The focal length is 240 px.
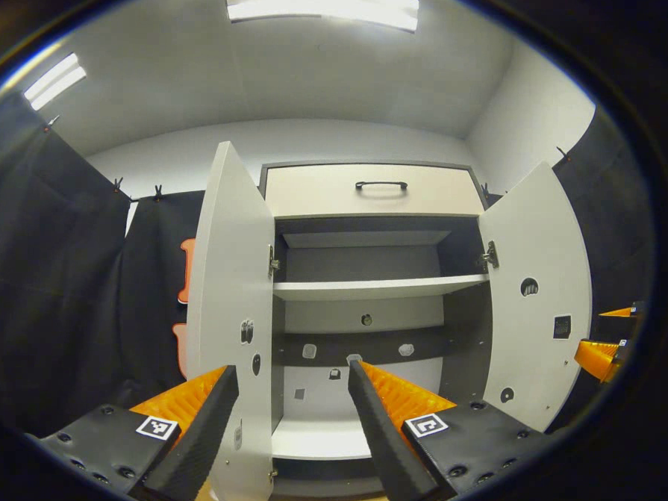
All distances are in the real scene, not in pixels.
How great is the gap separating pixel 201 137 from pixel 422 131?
2509 millimetres

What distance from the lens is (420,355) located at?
644mm

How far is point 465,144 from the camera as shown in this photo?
7.248 ft

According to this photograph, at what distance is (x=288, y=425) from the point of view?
0.522 metres

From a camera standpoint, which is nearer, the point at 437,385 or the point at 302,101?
the point at 437,385

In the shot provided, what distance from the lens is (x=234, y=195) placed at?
0.269 m

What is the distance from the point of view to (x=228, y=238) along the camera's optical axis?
24.6 cm

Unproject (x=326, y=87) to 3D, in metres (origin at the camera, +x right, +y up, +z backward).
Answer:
(0.027, 1.995, -2.027)

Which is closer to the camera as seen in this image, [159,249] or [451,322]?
[451,322]

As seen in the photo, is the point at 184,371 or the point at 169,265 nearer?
the point at 184,371

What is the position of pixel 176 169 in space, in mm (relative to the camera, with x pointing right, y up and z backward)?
(-1594, 991, -1962)

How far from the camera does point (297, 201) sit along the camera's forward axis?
51.5 centimetres

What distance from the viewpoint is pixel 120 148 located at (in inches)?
84.50

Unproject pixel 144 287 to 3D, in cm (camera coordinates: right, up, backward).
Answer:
(-76.1, -17.2, -73.4)

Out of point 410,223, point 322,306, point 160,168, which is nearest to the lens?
point 410,223

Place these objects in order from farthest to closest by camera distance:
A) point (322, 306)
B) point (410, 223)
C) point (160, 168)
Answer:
point (160, 168) → point (322, 306) → point (410, 223)

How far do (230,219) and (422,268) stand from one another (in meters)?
0.638

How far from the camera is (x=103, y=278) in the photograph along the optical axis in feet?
1.898

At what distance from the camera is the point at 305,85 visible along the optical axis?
6.532 feet

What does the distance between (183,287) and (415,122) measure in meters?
2.898

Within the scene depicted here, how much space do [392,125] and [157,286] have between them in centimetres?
269.7

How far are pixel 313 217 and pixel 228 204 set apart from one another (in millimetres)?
270

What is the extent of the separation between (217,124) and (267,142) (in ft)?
3.078
